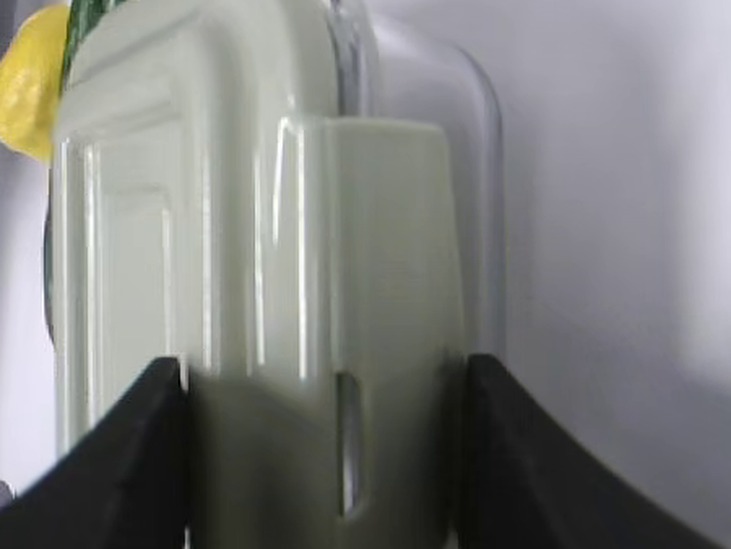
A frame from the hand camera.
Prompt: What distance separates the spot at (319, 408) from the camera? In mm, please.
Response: The camera is 94 mm from the spot at (319, 408).

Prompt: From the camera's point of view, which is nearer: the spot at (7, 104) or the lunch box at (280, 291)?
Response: The lunch box at (280, 291).

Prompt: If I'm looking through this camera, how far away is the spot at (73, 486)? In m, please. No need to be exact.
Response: Roughly 0.08 m from the viewpoint.

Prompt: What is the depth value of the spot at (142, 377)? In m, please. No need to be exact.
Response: About 0.11 m.

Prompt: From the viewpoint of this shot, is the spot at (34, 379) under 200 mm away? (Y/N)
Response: N.

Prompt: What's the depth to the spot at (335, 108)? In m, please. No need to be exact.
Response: I'd estimate 0.10 m.

